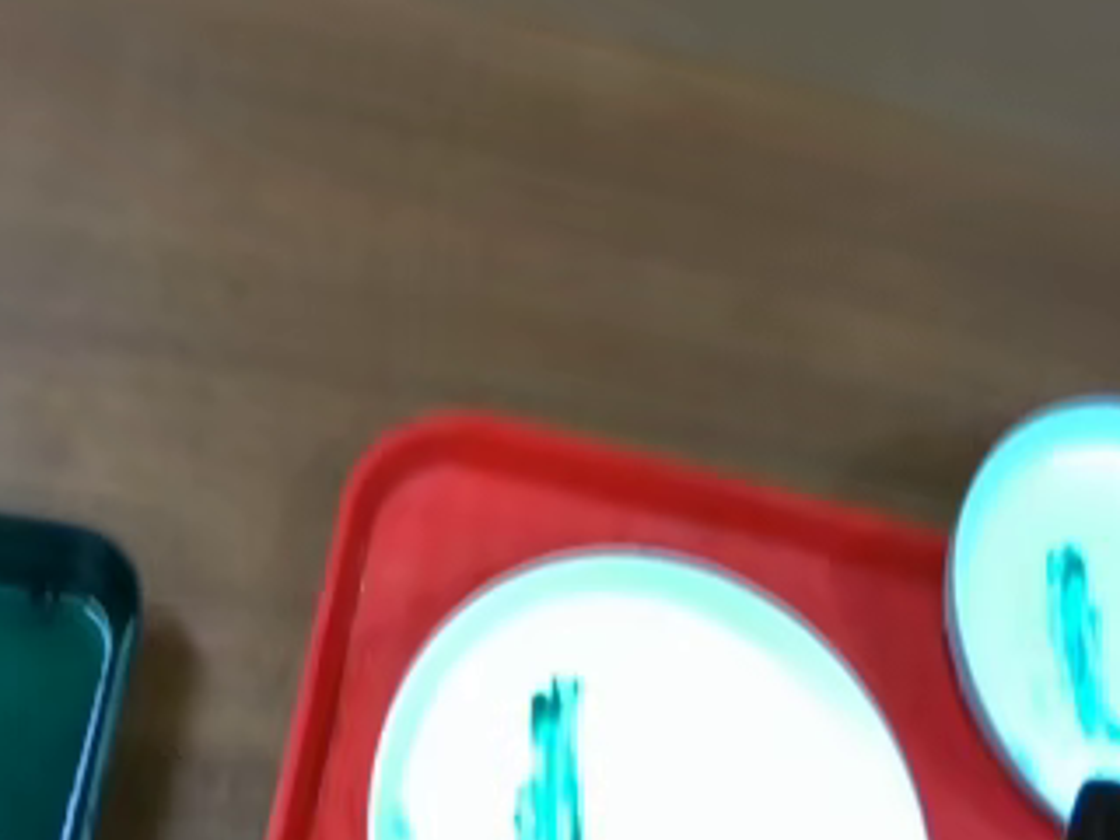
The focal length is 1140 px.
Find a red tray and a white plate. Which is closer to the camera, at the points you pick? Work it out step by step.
Red tray: at (481, 491), depth ≈ 42.0 cm
White plate: at (740, 838), depth ≈ 37.6 cm
Compare the depths: 37.6 < 42.0
Answer: white plate
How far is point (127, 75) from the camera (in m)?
0.482
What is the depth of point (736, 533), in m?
0.440
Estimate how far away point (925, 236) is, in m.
0.565
